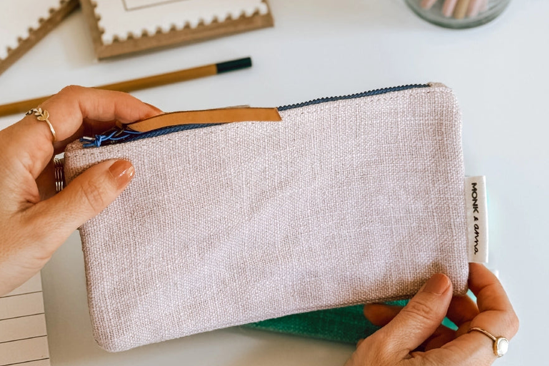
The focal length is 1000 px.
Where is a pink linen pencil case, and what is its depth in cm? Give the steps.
Location: (276, 215)
Endpoints: (87, 259), (462, 170)
Size in the image = sqrt((462 - 87)^2 + (259 - 170)^2) = 385 px
Physical size ≈ 19.5 cm
Depth = focal length * physical size / size in the image = 1000 * 19.5 / 385 = 50.6 cm
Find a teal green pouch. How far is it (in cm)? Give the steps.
Location: (327, 324)
Endpoints: (246, 326), (453, 324)
Size in the image = sqrt((453 - 246)^2 + (326 - 324)^2) = 207 px
Physical size ≈ 11.6 cm
Depth = focal length * physical size / size in the image = 1000 * 11.6 / 207 = 56.0 cm
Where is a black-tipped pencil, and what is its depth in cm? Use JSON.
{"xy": [117, 87], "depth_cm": 59.9}
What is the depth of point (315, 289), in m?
0.518
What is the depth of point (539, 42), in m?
0.632
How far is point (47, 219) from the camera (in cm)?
49.0
